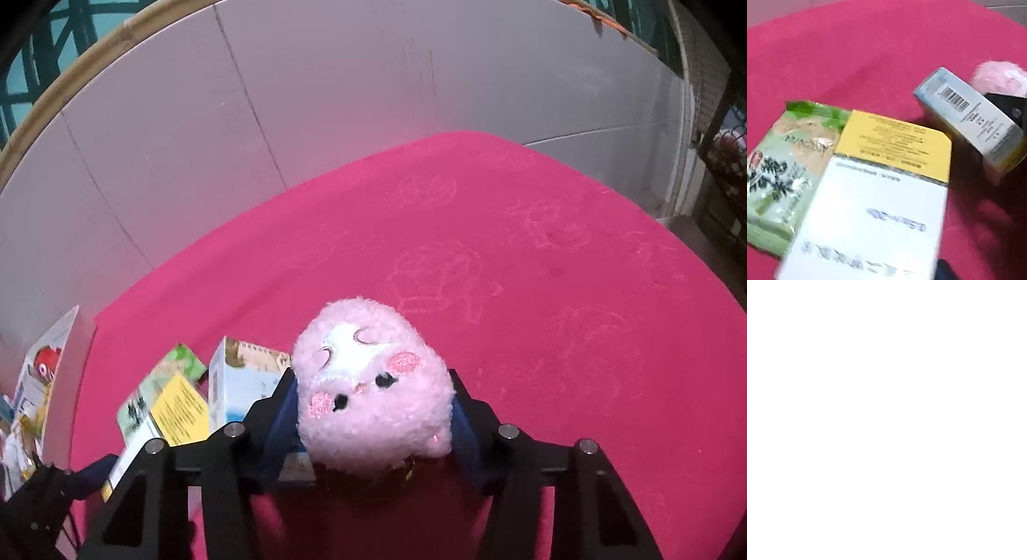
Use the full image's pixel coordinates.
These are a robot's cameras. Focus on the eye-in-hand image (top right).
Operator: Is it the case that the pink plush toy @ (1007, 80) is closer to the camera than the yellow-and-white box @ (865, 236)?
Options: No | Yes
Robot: No
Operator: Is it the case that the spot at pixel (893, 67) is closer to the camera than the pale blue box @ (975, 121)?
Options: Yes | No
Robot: No
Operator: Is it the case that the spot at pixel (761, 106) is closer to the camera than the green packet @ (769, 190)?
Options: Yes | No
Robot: No
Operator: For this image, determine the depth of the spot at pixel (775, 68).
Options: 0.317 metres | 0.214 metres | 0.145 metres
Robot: 0.214 metres
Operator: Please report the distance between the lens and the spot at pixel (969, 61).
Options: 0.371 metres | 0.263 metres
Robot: 0.263 metres
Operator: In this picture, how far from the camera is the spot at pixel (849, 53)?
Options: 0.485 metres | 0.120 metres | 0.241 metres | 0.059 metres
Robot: 0.241 metres
